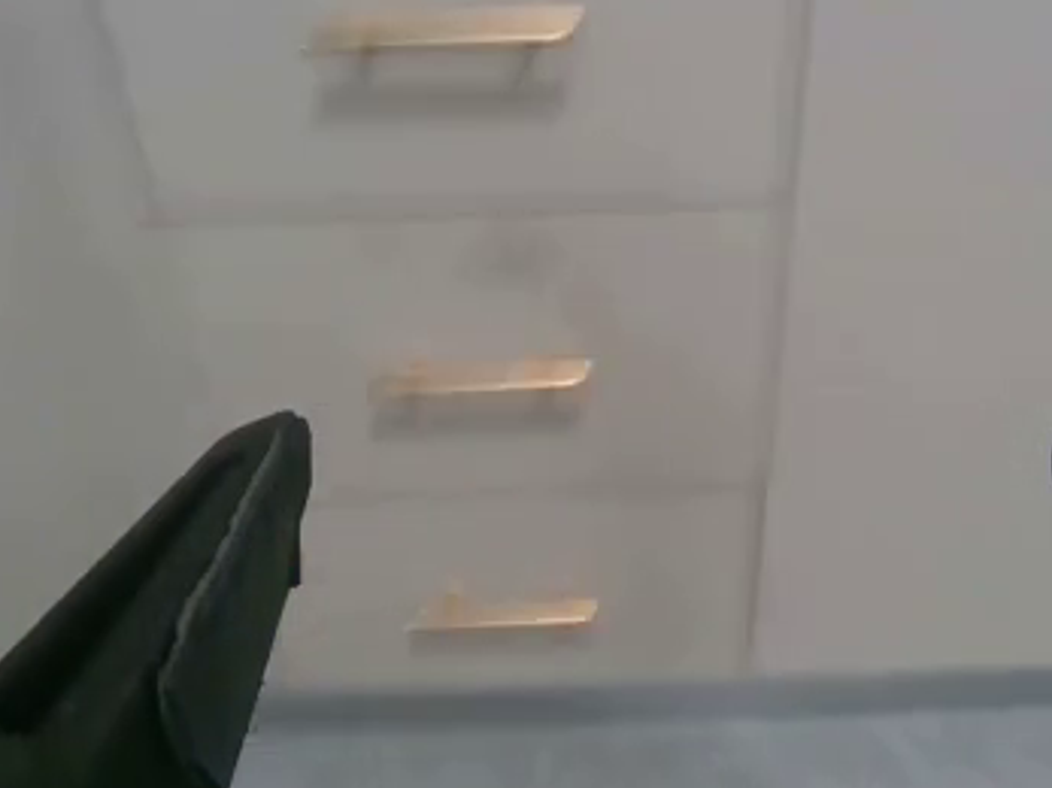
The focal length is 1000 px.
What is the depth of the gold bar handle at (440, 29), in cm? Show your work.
Real size ≈ 15.6 cm
Edges: (313, 33), (576, 26)
Size in the image = √((576 - 313)² + (33 - 26)²) = 263 px
Depth = focal length × real size / size in the image = 1000 × 15.6 / 263 = 59.3 cm
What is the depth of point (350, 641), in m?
0.923
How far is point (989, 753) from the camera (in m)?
0.958
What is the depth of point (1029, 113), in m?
0.639
